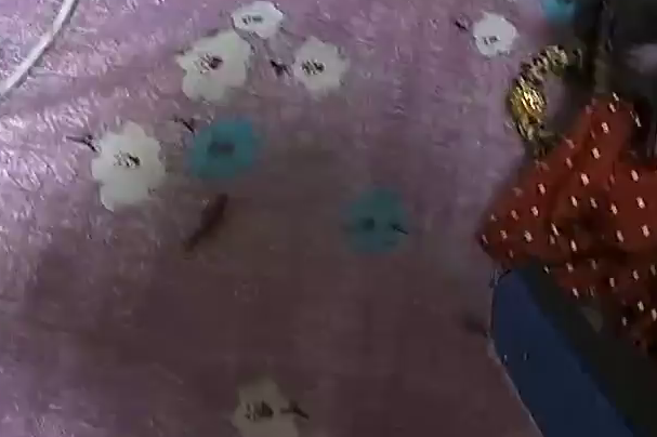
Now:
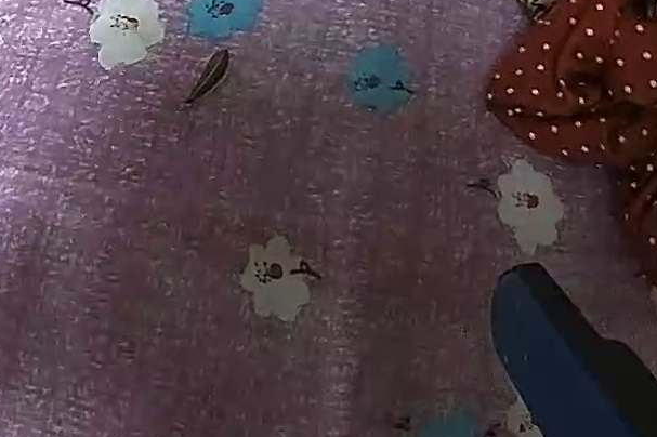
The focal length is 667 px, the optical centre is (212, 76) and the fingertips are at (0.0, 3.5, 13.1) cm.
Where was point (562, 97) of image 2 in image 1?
[554, 244]
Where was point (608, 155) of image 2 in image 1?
[598, 298]
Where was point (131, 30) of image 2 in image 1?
[133, 170]
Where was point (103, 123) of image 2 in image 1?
[104, 264]
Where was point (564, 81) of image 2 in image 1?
[557, 227]
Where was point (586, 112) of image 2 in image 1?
[578, 257]
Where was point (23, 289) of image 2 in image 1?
[25, 420]
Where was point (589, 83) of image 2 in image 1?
[582, 228]
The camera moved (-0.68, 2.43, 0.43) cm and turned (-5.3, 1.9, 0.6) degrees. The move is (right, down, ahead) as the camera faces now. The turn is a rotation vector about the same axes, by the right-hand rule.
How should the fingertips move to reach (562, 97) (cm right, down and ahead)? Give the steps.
Match in image 1: (554, 244)
Lens distortion: too large to triangulate
Depth by eye ≈ 16.9 cm
Right of the camera ≈ 9.8 cm
Down from the camera ≈ 0.6 cm
Offset = (right, down, depth) − fingertips = (9.8, 0.6, 16.9) − (0.0, 3.5, 13.1) = (9.8, -2.9, 3.8) cm
Would the fingertips close on that exact spot? no
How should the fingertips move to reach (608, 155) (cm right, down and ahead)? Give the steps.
Match in image 1: (598, 298)
Lens distortion: too large to triangulate
Depth by eye ≈ 16.1 cm
Right of the camera ≈ 11.0 cm
Down from the camera ≈ 2.2 cm
Offset = (right, down, depth) − fingertips = (11.0, 2.2, 16.1) − (0.0, 3.5, 13.1) = (11.0, -1.3, 3.0) cm
Would the fingertips close on that exact spot? no
